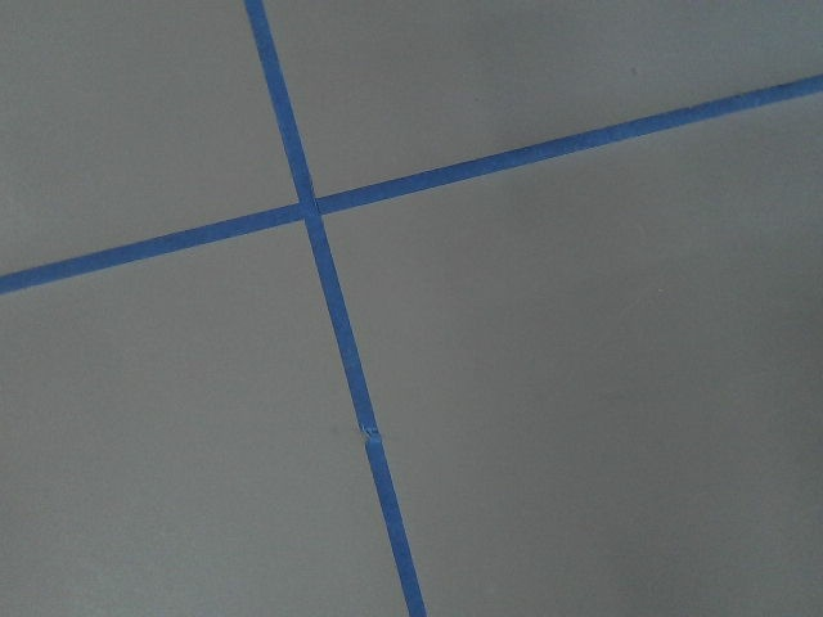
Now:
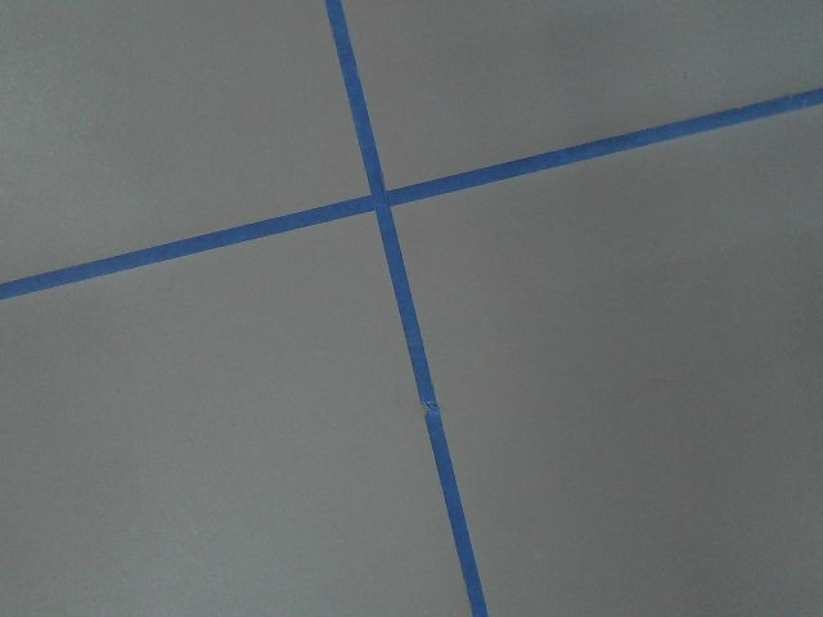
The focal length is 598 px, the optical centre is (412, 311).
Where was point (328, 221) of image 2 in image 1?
[252, 232]
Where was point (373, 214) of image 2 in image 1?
[302, 223]
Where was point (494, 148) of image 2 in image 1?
[434, 151]
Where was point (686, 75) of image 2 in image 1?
[635, 72]
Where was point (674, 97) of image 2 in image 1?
[623, 95]
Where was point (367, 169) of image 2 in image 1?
[294, 174]
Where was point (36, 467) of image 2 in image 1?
out of view
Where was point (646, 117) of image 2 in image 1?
[594, 117]
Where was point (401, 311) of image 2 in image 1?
[336, 331]
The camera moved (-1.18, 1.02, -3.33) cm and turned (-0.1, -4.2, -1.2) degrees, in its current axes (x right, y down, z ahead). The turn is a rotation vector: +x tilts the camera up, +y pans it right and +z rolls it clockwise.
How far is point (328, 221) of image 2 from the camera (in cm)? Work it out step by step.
Match in image 1: (252, 232)
Lens distortion: small
With the camera's turn undone = (252, 232) rotated by (0.1, 4.2, 1.2) degrees = (300, 229)
Shift in x = 300 - 328 = -28 px
Pixels from centre = 300 - 412 = -112 px
Depth = (focal length · move right - pixels from centre · move ahead) / shift = (598 · (-1.18) - (-112) · (-3.33)) / (-28) = (-705.64 - 372.96) / (-28) = -1078.6 / (-28) = 38.5 cm
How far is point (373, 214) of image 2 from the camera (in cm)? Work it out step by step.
Match in image 1: (302, 223)
Lens distortion: small
With the camera's turn undone = (302, 223) rotated by (0.1, 4.2, 1.2) degrees = (349, 221)
Shift in x = 349 - 373 = -24 px
Pixels from centre = 349 - 412 = -63 px
Depth = (focal length · move right - pixels from centre · move ahead) / shift = (598 · (-1.18) - (-63) · (-3.33)) / (-24) = (-705.64 - 209.79) / (-24) = -915.43 / (-24) = 38.1 cm
